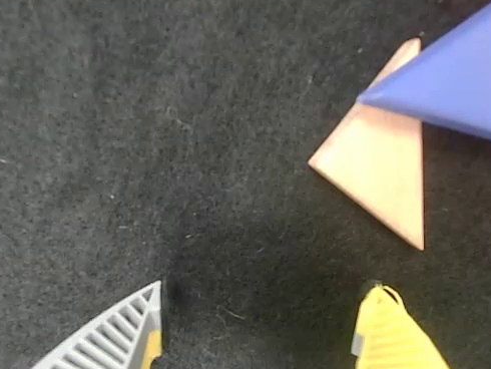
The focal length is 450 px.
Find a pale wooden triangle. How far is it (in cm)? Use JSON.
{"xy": [386, 177], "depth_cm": 11.1}
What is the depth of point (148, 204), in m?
0.122
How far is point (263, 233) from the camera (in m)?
0.124
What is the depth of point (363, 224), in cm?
12.2
